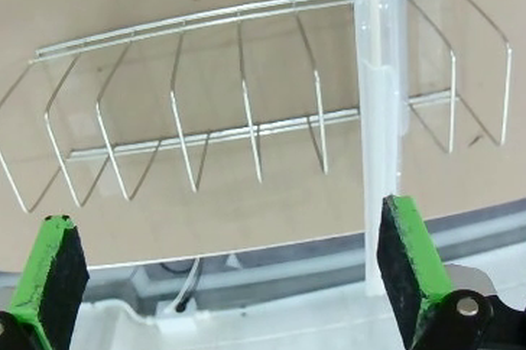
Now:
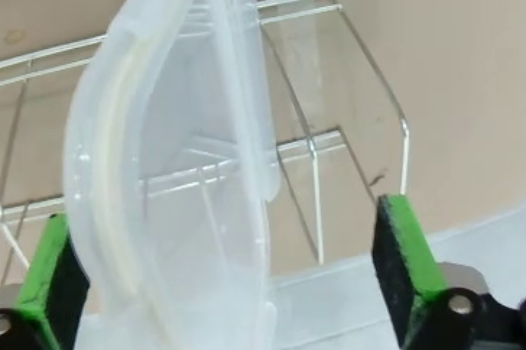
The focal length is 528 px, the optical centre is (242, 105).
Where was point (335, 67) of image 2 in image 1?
[452, 38]
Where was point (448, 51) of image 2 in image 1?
out of view
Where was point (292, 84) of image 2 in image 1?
[421, 48]
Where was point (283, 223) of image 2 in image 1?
[404, 170]
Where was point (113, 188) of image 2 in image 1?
out of view
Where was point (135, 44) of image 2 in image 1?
out of view
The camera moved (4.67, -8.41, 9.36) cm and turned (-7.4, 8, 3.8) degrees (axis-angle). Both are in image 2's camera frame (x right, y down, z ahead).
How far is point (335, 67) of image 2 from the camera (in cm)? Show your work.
Same point in image 1: (452, 38)
Lens distortion: too large to triangulate
Depth by eye ~ 27.3 cm
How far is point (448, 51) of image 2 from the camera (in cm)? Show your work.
Same point in image 1: out of view, so can't triangulate
Depth by eye ~ 27.8 cm
